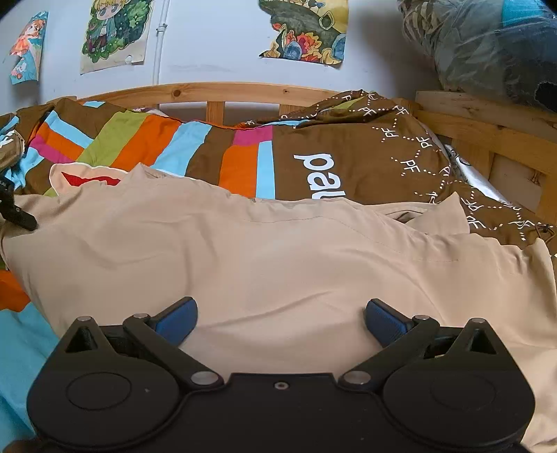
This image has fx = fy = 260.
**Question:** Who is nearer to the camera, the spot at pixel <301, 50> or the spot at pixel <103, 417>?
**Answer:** The spot at pixel <103, 417> is the nearer one.

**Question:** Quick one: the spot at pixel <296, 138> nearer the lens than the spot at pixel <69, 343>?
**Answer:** nope

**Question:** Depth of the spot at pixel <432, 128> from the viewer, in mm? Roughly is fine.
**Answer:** Its depth is about 529 millimetres.

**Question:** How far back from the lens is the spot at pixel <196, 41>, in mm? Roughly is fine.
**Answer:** Approximately 551 millimetres.

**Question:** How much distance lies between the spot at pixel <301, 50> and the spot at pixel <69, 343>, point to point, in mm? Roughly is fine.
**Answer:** About 789 millimetres apart.

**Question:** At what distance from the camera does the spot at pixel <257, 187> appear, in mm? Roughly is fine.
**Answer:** About 394 millimetres from the camera.

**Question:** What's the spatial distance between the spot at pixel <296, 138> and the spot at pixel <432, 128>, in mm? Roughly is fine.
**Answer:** Estimated: 356 millimetres.

